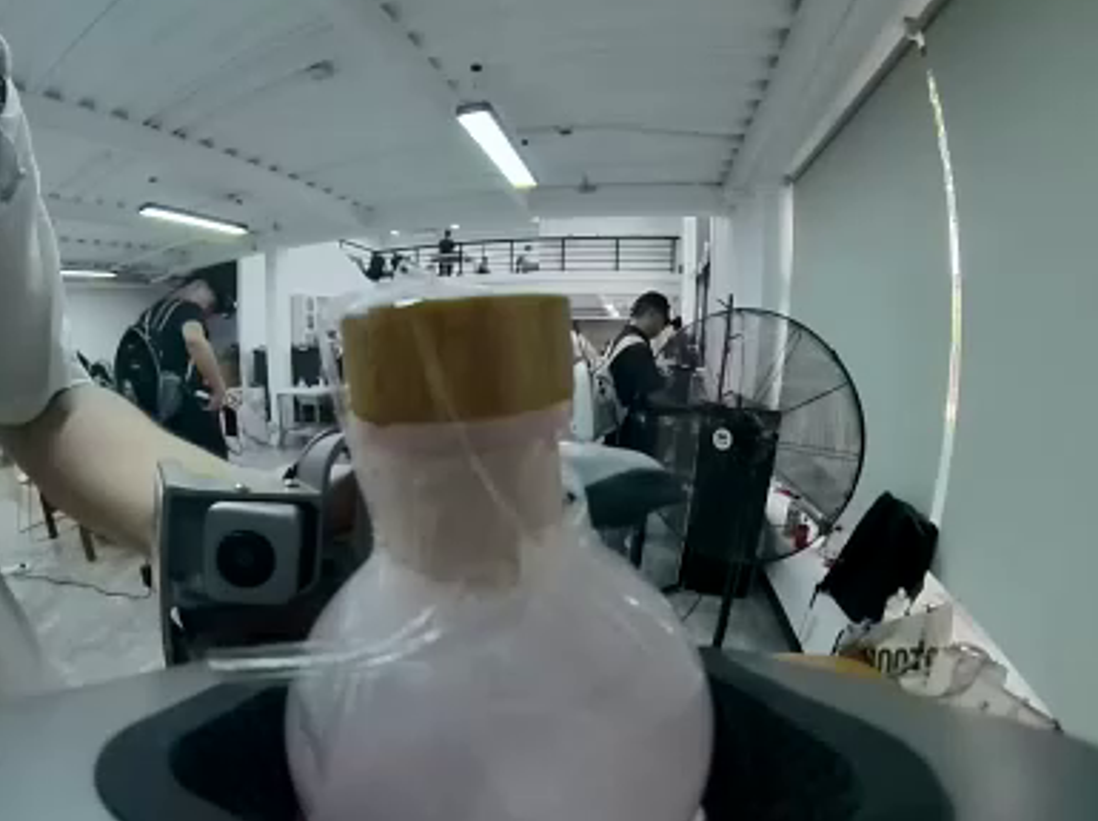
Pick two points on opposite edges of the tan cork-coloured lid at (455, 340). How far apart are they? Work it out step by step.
Real size ≈ 2.0 cm
Opposite edges: (454, 296), (459, 419)
Size in the image = √((459 − 454)² + (419 − 296)²) = 123 px
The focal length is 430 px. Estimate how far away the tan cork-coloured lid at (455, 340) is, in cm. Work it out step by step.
Distance from the camera = focal length × real size ÷ size in the image = 430 × 2.0 ÷ 123 = 7.0 cm
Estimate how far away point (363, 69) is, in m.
2.01
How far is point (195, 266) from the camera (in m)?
5.15
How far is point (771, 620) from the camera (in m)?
2.07
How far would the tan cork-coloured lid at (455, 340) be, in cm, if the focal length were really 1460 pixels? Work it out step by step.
Distance from the camera = focal length × real size ÷ size in the image = 1460 × 2.0 ÷ 123 = 23.7 cm
